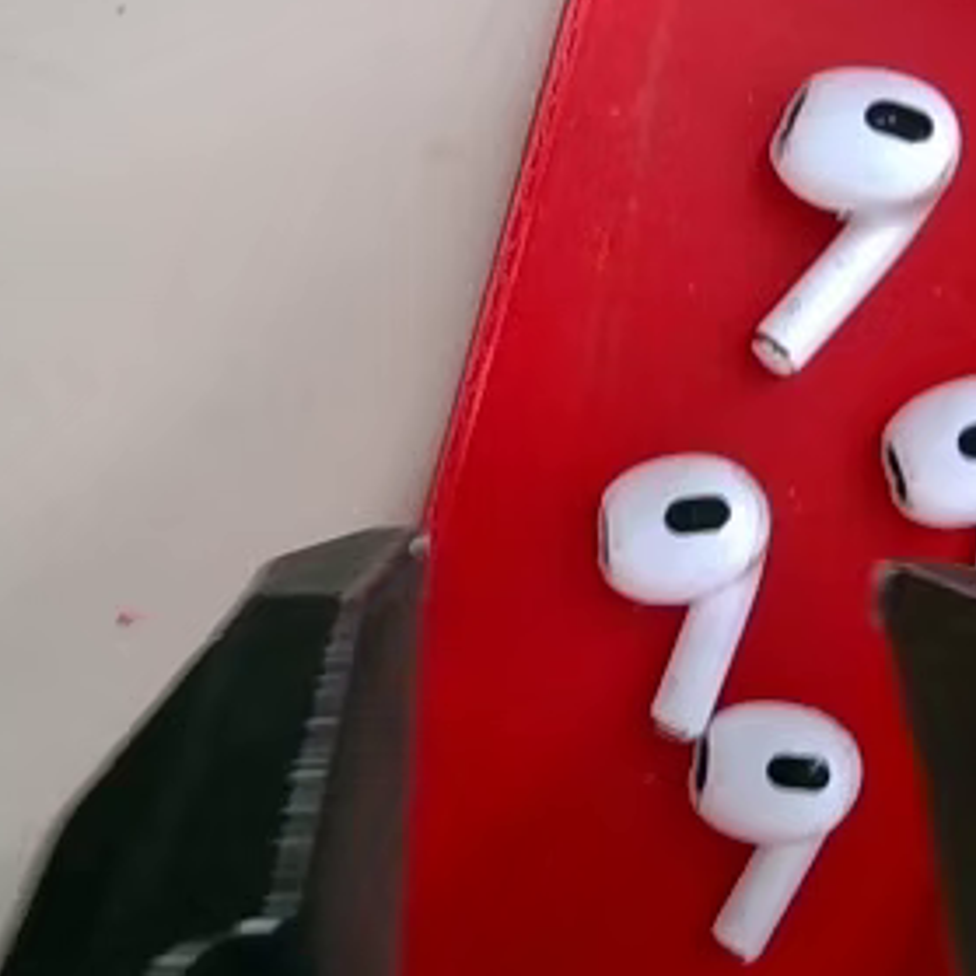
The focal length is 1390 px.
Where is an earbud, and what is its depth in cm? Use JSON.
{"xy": [774, 767], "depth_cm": 14.9}
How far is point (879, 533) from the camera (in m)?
0.155
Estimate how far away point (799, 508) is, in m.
0.153
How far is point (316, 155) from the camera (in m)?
0.141
